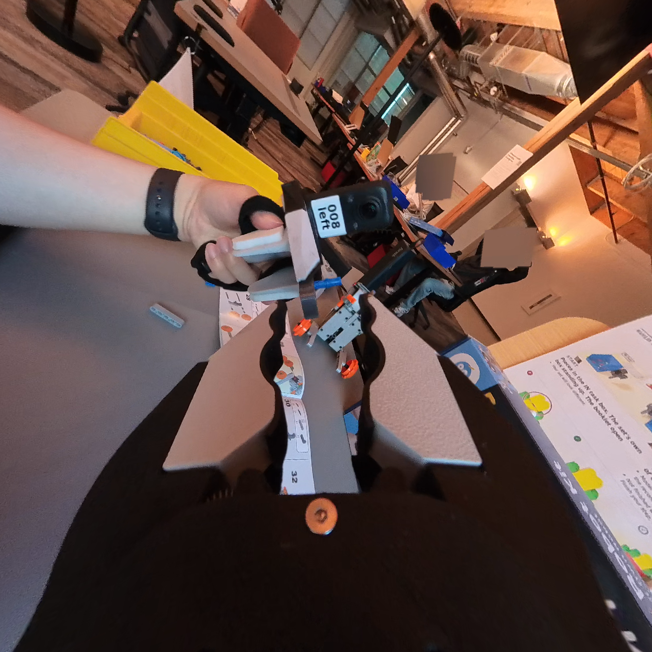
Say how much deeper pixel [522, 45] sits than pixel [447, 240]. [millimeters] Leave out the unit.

1725

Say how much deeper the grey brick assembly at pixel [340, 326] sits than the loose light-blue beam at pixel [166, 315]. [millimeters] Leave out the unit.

167

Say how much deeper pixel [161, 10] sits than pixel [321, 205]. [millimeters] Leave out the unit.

1147

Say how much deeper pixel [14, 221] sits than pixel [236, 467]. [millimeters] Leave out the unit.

175

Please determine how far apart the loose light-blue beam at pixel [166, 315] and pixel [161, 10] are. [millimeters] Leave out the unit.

2076

